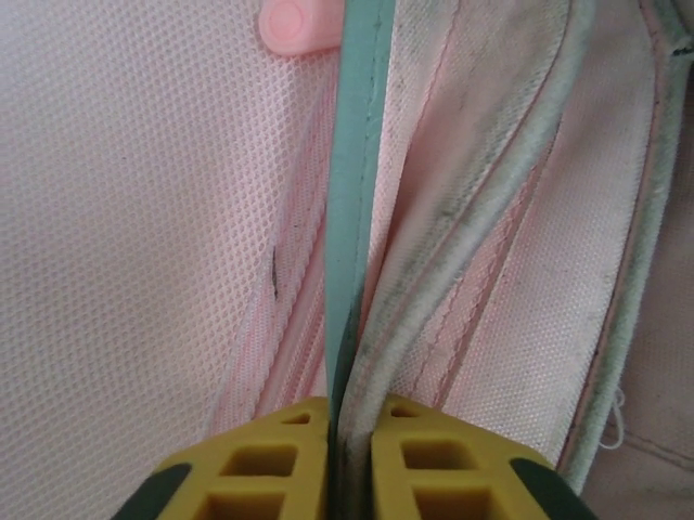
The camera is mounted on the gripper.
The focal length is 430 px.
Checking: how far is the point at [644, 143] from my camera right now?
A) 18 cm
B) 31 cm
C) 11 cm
C

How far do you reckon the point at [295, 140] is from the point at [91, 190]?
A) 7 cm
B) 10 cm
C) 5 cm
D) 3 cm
C

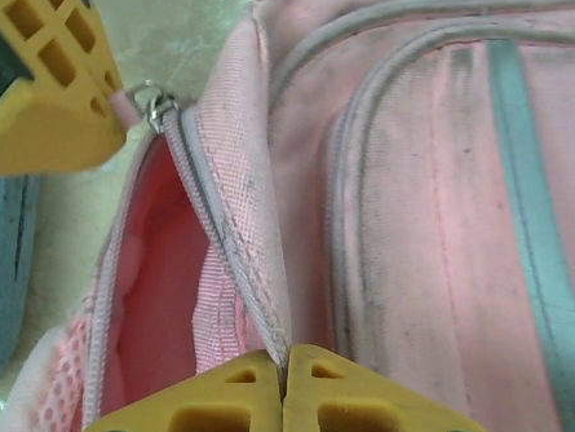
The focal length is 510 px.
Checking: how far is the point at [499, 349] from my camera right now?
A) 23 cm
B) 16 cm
B

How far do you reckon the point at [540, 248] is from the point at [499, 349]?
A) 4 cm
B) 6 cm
A

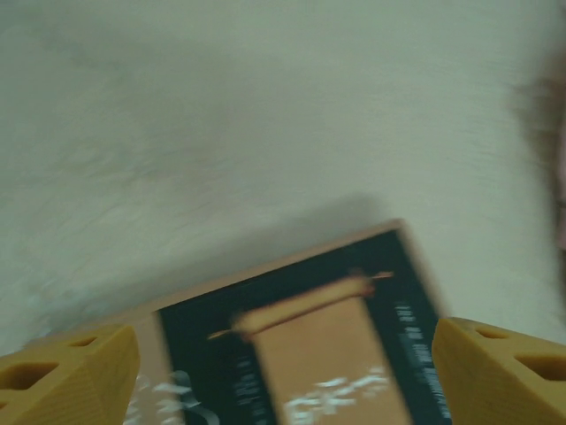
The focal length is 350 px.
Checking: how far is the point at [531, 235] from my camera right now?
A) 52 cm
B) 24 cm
B

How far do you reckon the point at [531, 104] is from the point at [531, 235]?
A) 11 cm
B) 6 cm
A

